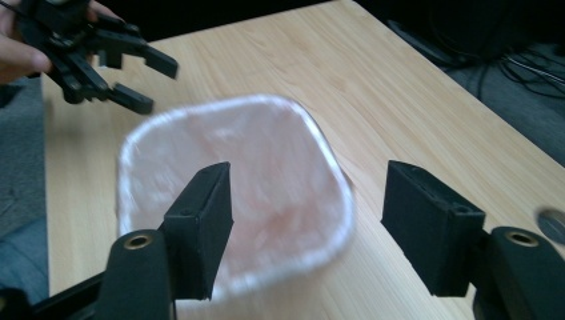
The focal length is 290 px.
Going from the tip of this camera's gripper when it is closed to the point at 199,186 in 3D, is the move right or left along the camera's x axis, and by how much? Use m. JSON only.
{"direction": "left", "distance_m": 0.032}

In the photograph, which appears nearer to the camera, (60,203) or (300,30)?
(60,203)

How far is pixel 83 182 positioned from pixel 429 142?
0.445 meters

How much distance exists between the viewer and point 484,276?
6.7cm

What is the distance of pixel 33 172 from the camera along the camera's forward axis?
107.0 centimetres

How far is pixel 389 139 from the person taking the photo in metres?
0.396

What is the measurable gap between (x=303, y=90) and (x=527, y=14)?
4.926 ft

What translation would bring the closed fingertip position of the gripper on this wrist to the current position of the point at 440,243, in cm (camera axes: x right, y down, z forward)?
(3.1, 1.4, -4.1)

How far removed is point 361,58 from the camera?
1.644 ft

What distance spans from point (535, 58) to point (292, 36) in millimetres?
1804

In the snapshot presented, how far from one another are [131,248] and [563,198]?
473mm

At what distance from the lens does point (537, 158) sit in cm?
38.5

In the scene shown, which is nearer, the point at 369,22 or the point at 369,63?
the point at 369,63

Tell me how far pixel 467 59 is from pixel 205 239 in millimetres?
1765

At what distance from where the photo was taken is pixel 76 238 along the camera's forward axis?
30.4 centimetres

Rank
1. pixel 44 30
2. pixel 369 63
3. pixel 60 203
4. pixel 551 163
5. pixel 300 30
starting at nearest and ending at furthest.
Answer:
pixel 44 30 → pixel 60 203 → pixel 551 163 → pixel 369 63 → pixel 300 30

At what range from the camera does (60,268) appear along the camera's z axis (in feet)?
0.934

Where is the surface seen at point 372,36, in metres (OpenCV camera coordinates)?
(0.169, -0.231, 0.540)

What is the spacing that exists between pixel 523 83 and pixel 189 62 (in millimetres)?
1758

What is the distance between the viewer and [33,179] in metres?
1.053

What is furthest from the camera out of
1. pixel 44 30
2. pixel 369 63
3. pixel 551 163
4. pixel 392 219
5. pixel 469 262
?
pixel 369 63

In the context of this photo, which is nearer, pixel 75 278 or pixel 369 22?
pixel 75 278

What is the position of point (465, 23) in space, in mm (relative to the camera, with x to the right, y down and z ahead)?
(853, -633, 1334)

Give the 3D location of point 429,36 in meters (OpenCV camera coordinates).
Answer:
(0.740, -0.617, 1.442)

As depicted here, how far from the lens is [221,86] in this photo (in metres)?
0.448

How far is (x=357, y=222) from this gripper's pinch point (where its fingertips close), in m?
0.233

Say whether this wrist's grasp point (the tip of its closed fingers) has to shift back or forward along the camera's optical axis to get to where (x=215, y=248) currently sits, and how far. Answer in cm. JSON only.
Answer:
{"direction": "back", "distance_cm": 3.3}
